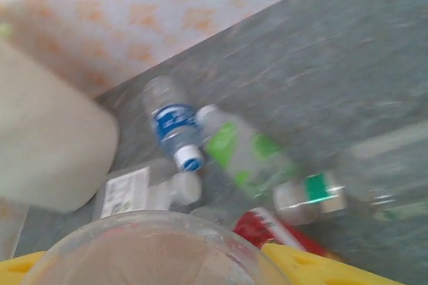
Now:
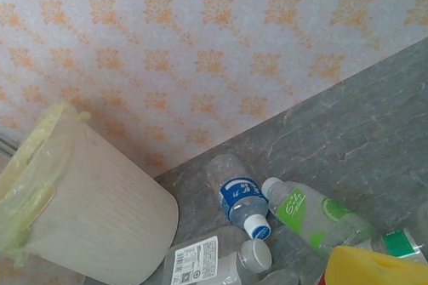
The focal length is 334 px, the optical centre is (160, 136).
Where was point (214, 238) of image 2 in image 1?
[146, 169]
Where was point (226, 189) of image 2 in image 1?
[160, 117]
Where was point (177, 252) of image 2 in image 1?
[110, 182]
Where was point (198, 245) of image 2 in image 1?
[130, 176]
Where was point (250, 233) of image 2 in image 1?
[181, 165]
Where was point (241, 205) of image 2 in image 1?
[173, 135]
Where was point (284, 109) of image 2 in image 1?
[232, 23]
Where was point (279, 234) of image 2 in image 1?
[212, 165]
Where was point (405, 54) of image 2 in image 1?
out of view
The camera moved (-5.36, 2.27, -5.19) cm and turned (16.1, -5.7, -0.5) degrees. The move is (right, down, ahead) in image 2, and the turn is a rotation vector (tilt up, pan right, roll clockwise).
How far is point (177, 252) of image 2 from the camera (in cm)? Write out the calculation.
Match in image 1: (110, 182)
Lens distortion: small
Corrected for the turn = (110, 182) rotated by (-16.1, 5.7, 0.5) degrees = (140, 283)
Disparity in x = 140 − 177 = -37 px
Pixels from centre = 140 − 160 = -20 px
Depth = (focal length × move right − pixels from centre × move ahead) / disparity = (334 × (-5.36) − (-20) × (-5.19)) / (-37) = (-1790.24 − 103.8) / (-37) = -1894.04 / (-37) = 51.2 cm
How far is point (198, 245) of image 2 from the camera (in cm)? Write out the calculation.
Match in image 1: (130, 176)
Lens distortion: small
Corrected for the turn = (130, 176) rotated by (-16.1, 5.7, 0.5) degrees = (162, 277)
Disparity in x = 162 − 198 = -36 px
Pixels from centre = 162 − 160 = 2 px
Depth = (focal length × move right − pixels from centre × move ahead) / disparity = (334 × (-5.36) − 2 × (-5.19)) / (-36) = (-1790.24 − (-10.38)) / (-36) = -1779.86 / (-36) = 49.4 cm
